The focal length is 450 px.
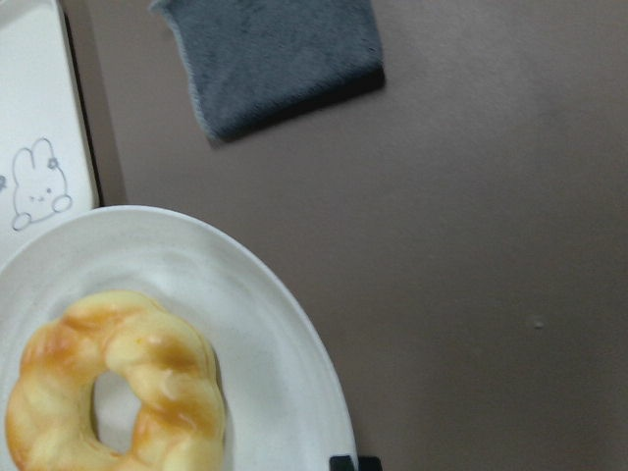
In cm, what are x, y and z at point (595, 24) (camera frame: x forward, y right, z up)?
(23.1, 14.4, 10.8)

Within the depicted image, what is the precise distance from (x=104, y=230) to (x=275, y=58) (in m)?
0.15

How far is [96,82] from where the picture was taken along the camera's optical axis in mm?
345

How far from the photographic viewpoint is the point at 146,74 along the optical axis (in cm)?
32.8

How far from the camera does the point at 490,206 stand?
0.787ft

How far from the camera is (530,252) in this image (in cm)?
23.1

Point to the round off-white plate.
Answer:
(266, 314)

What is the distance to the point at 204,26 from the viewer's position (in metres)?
0.31

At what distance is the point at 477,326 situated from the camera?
0.24m

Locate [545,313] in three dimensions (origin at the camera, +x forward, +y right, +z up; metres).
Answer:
(0.225, 0.114, -0.040)

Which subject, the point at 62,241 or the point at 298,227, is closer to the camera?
the point at 62,241

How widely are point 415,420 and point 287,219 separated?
13.4 cm

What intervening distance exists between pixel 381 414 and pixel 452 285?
80 millimetres

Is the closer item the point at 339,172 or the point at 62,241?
the point at 62,241

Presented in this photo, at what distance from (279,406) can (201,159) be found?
0.18 m

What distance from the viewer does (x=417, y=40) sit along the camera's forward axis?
263 millimetres

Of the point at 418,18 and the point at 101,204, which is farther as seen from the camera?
the point at 101,204

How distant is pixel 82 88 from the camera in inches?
13.72
